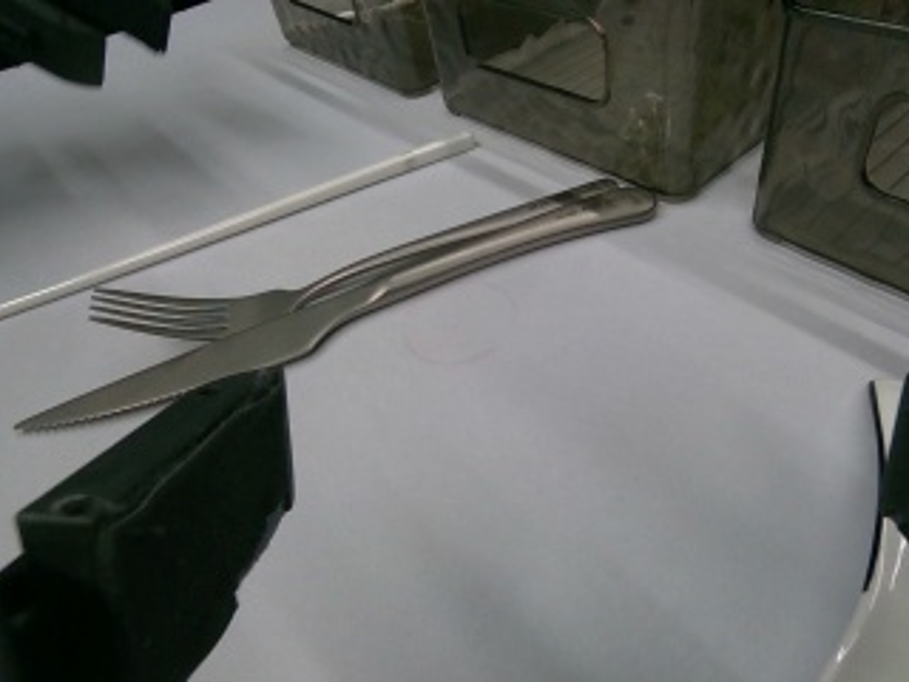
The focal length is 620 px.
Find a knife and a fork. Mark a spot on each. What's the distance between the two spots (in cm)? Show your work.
Knife: at (276, 342), depth ≈ 21.1 cm
Fork: at (186, 319), depth ≈ 22.5 cm
Gap in the image plane ≈ 4.0 cm
Depth gap = 22.5 − 21.1 = 1.4 cm
Total distance = √(gap in the image plane² + depth gap²) = √(4.0² + 1.4²) = 4.2 cm
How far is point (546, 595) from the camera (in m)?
0.144
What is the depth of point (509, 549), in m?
0.153
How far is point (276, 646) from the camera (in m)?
0.145
